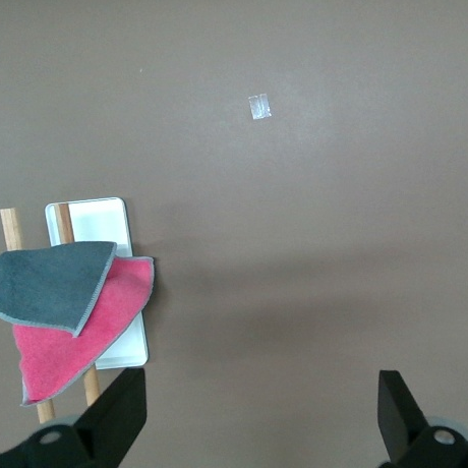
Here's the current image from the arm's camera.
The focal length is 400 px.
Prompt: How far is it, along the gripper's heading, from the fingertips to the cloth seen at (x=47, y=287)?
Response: about 25.3 cm

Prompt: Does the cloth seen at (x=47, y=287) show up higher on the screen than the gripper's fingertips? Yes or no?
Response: yes

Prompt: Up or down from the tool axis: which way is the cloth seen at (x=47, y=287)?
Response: down

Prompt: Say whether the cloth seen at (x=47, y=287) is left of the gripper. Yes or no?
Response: yes

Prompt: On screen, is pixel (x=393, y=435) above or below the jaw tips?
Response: below

